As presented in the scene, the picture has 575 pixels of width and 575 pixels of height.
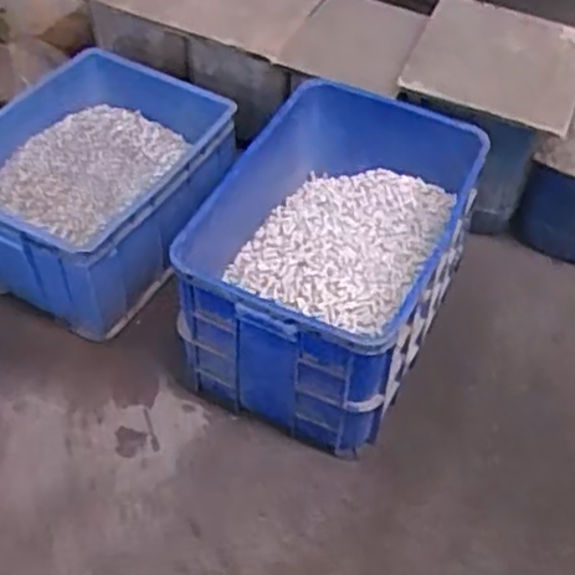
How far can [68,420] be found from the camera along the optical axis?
160.5 cm

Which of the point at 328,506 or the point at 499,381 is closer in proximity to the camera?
the point at 328,506

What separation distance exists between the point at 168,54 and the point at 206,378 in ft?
2.66

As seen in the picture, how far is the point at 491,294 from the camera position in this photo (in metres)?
1.77

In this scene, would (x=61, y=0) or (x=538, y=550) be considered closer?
(x=538, y=550)

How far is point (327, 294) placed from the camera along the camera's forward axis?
1.49 meters

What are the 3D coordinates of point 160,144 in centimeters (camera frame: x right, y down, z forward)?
(-28.0, -31.7, 183.0)

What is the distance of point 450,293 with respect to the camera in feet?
5.69

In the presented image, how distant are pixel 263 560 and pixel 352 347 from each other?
0.42 metres

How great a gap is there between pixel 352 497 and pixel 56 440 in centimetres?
56.2

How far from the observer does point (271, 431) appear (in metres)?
1.58

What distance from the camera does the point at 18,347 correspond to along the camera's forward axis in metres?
1.69

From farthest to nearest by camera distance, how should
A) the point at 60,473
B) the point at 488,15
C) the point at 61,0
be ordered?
the point at 61,0 → the point at 488,15 → the point at 60,473

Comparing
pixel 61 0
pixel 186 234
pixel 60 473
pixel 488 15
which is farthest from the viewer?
pixel 61 0

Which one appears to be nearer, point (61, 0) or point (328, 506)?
point (328, 506)

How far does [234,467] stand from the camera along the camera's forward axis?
153.4cm

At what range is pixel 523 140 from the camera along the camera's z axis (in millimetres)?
1736

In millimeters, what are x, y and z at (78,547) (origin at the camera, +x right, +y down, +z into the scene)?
(-363, 452, 1470)

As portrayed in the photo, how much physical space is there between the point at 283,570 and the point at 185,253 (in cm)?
56.7

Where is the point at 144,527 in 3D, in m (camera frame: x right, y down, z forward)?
(-0.251, 0.422, 1.478)

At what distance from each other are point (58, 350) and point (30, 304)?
13.0 centimetres

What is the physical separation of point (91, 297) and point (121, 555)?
1.588 feet

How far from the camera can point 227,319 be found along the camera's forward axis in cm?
139.6
